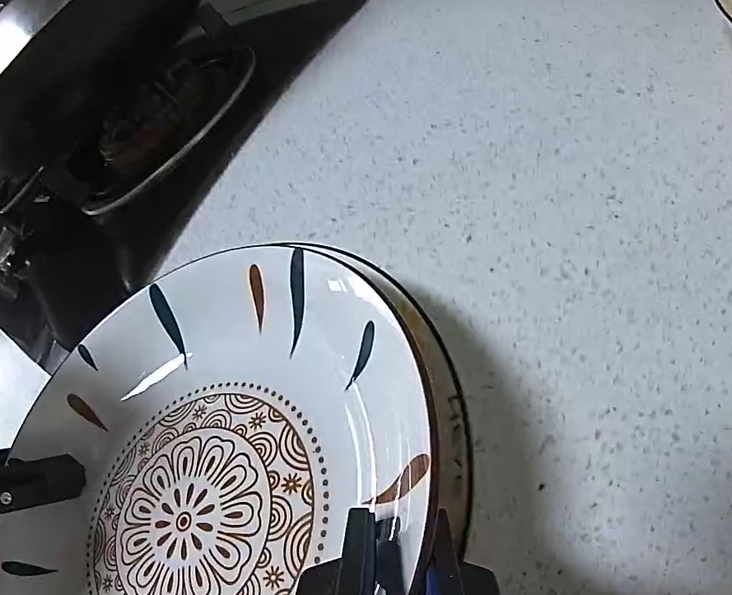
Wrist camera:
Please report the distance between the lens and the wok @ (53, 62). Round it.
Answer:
25 cm
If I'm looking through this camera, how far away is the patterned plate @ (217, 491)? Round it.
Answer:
16 cm
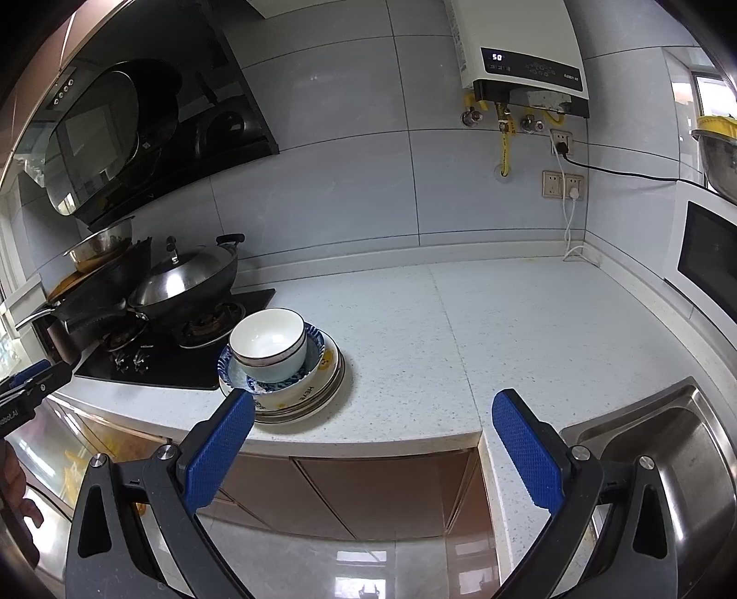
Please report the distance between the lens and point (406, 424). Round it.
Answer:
34 cm
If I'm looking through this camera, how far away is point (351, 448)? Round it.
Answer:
33 cm
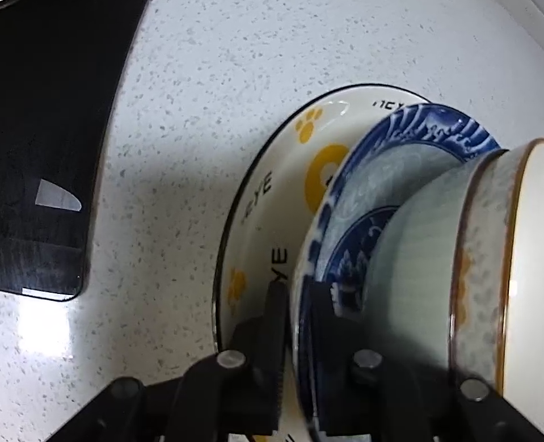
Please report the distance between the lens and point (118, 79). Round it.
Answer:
14 cm
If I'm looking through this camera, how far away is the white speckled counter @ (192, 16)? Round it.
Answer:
16 cm
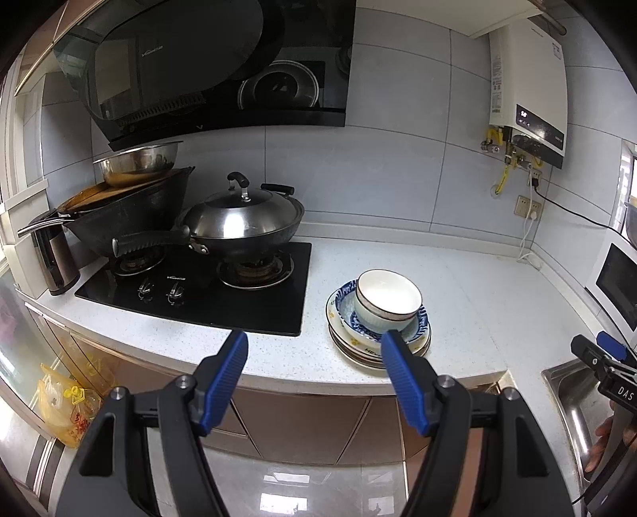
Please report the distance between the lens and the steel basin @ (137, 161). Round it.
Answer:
42 cm
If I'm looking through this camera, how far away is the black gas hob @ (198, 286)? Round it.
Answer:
52 cm
